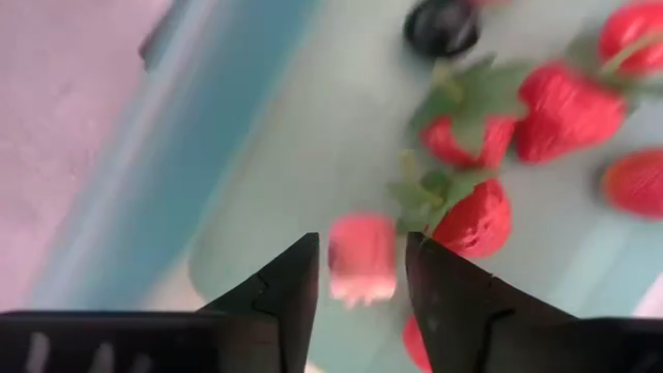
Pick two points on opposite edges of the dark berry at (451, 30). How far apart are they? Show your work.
Physical size ≈ 2.7 cm
Opposite edges: (403, 30), (480, 30)
Apparent size = 480 - 403 = 77 px
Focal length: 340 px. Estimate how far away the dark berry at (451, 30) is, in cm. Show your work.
Depth = focal length × physical size / apparent size = 340 × 2.7 / 77 = 11.9 cm
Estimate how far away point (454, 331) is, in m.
0.072
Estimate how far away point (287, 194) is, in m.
0.142
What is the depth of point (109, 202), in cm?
14.5
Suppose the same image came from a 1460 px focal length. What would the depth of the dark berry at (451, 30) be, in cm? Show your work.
Depth = focal length × physical size / apparent size = 1460 × 2.7 / 77 = 51.2 cm
